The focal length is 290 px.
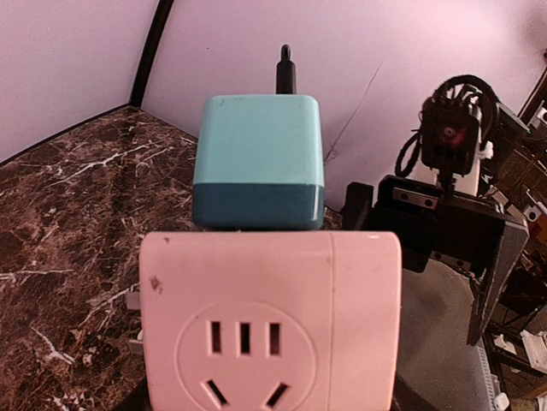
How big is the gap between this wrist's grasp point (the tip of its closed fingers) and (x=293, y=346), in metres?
0.041

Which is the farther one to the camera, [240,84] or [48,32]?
[240,84]

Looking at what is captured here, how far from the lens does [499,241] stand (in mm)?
141

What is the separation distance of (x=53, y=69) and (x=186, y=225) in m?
0.436

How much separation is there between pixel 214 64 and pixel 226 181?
0.764m

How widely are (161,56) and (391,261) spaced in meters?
0.890

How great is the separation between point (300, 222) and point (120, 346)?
1.114 feet

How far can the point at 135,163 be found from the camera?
1.901 feet

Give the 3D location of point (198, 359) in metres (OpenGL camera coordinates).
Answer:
(-0.015, -0.034, -0.059)

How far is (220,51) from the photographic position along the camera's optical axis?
0.712 m

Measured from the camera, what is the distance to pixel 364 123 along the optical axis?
733 millimetres

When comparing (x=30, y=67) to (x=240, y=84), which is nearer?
(x=30, y=67)

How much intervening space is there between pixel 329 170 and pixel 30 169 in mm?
741

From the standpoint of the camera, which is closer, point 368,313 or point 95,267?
point 368,313

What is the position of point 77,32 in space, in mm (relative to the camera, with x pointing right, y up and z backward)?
(-396, 363, -451)

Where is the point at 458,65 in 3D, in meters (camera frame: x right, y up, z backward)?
(0.495, 0.363, -0.583)

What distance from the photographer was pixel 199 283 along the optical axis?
62 mm

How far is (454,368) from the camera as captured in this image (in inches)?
19.48

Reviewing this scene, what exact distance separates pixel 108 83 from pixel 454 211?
79.6cm

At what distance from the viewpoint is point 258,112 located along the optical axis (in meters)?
0.091

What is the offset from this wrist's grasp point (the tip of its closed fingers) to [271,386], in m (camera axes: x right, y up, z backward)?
(-0.001, 0.013, 0.034)

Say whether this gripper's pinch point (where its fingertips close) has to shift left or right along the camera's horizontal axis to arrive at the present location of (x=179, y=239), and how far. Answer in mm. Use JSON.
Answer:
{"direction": "left", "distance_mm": 22}

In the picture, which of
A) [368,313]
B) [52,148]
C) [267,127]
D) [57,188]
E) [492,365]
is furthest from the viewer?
[492,365]

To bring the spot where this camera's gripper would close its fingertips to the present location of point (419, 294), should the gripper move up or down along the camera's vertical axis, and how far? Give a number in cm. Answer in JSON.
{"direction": "down", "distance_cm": 16.9}

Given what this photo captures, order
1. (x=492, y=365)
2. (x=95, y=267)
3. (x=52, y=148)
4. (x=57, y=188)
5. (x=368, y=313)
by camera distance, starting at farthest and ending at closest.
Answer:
1. (x=492, y=365)
2. (x=52, y=148)
3. (x=57, y=188)
4. (x=95, y=267)
5. (x=368, y=313)

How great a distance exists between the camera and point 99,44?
537mm

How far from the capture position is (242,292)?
6.1 centimetres
